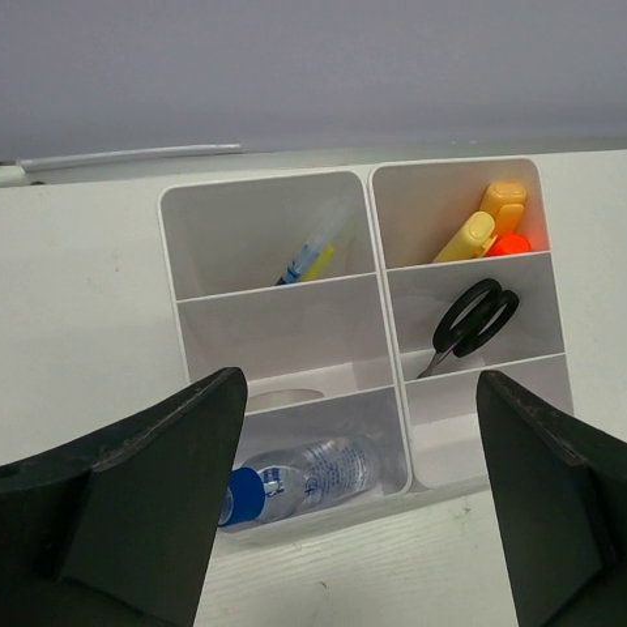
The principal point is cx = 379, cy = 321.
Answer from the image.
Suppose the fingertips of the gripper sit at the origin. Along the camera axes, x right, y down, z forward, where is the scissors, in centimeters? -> (4.9, -0.9, 13.8)
